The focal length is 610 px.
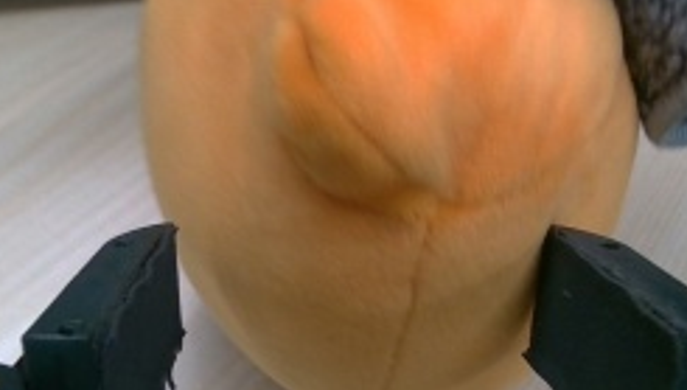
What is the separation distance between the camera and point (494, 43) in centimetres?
10.0

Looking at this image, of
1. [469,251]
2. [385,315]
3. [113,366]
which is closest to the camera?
[113,366]

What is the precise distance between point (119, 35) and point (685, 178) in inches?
10.02

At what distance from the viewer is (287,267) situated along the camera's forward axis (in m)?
0.112

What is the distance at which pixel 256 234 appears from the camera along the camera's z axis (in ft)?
0.370

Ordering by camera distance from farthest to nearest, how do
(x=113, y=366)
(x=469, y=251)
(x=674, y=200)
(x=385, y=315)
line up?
1. (x=674, y=200)
2. (x=385, y=315)
3. (x=469, y=251)
4. (x=113, y=366)

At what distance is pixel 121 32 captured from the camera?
0.276m

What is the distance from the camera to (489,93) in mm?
101

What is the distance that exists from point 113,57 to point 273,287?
0.190 meters

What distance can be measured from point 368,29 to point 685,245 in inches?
7.94

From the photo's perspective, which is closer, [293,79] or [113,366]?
[113,366]

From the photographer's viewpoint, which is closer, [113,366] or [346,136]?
[113,366]

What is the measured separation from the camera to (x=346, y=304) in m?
0.112

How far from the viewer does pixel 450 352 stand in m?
0.102

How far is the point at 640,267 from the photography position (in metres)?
0.088

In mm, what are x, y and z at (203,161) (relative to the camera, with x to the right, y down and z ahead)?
(-24, -6, 102)

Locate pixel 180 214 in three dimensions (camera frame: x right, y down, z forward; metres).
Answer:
(-0.029, 0.004, 0.106)

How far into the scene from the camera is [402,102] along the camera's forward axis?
0.306ft

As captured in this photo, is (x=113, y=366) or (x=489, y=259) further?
(x=489, y=259)

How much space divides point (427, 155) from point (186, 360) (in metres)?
0.120

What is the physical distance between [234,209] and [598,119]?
6.7 cm

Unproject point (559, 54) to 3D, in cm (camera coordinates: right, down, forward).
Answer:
(3.5, -2.3, 10.4)

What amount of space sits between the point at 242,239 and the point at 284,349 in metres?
0.028
